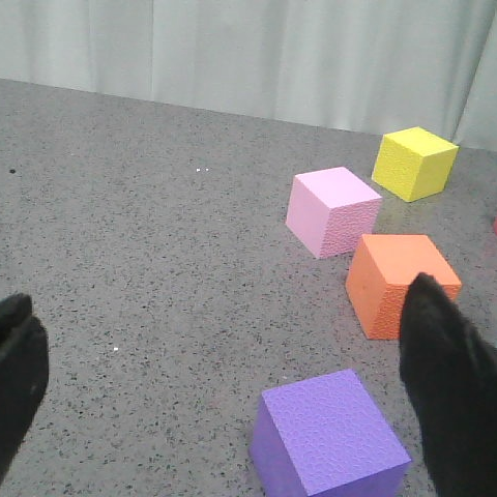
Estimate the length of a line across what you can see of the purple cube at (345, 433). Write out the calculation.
True span ~ 8.0 cm
Edge pixels: (253, 433), (395, 433)
Span in pixels = 395 - 253 = 142 px
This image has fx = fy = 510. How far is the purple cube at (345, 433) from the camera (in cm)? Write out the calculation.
Depth = focal length * true span / span in pixels = 510 * 8.0 / 142 = 28.7 cm
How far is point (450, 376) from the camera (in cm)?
8.6
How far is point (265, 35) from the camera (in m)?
0.683
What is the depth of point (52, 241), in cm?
46.7
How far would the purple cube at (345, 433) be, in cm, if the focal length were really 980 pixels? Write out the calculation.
Depth = focal length * true span / span in pixels = 980 * 8.0 / 142 = 55.2 cm
